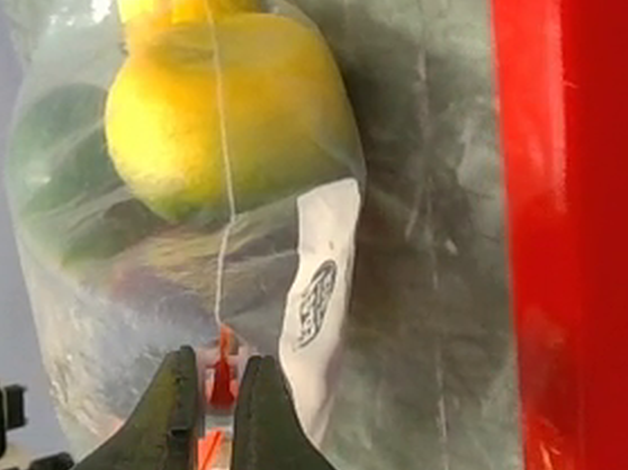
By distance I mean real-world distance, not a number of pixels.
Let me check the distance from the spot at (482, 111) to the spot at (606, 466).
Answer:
12.9 centimetres
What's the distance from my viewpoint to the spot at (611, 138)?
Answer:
11.2 centimetres
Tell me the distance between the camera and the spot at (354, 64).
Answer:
28.8 centimetres
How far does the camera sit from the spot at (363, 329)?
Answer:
34.5 centimetres
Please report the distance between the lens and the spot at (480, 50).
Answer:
23.5 centimetres
